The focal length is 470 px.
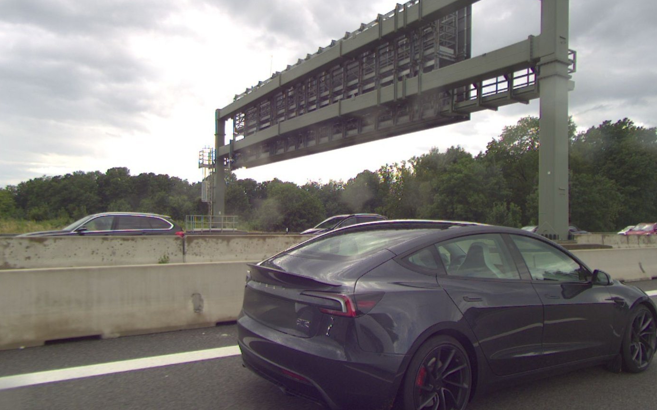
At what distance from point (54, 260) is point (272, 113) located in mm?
23233

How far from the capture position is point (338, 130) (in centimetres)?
2707

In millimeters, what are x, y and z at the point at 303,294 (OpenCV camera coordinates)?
(-150, 508, 2759)

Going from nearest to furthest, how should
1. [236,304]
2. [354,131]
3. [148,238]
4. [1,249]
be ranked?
[236,304], [1,249], [148,238], [354,131]

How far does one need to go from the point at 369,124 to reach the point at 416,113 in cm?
325

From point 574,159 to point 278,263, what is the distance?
45.2 feet

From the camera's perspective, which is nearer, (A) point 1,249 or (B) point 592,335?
(B) point 592,335

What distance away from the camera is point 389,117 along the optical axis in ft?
77.5

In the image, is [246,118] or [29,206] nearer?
[246,118]

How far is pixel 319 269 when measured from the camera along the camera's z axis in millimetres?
2867

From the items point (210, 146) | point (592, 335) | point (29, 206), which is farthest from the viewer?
point (29, 206)

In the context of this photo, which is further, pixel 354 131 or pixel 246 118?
pixel 246 118

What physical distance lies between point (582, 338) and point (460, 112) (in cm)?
1429

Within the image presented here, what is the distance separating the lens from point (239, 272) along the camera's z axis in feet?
12.0

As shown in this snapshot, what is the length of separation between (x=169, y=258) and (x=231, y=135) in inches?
1071

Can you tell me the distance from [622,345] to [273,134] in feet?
81.0

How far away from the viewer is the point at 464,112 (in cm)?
1954

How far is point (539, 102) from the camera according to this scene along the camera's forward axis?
15.1 meters

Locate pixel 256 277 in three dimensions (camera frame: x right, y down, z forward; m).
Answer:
(-0.59, 0.57, 3.77)

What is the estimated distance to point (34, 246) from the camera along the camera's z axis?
859 centimetres

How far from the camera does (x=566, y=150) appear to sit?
1460 centimetres

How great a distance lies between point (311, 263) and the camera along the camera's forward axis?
2.90 meters

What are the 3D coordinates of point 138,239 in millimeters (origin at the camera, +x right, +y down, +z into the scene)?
(-4114, 726, 9788)
